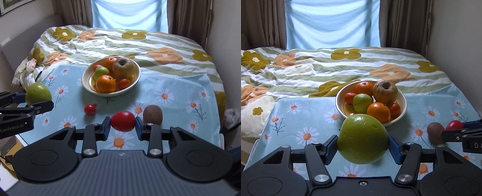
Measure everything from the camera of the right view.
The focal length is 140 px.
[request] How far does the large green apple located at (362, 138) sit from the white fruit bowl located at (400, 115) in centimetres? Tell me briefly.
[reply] Looks like 23.7 cm.
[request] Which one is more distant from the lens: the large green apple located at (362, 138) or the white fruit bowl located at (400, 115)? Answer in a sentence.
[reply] The white fruit bowl sits farther back.
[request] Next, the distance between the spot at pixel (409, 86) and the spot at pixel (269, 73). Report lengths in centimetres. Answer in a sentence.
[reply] The distance is about 105.1 cm.
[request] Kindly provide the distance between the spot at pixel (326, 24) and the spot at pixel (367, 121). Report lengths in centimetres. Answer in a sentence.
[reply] They're about 161.8 cm apart.
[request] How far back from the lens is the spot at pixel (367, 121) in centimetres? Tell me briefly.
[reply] 12.9 cm from the camera.
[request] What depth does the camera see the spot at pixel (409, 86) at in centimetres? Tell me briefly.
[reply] Roughly 82.8 cm.
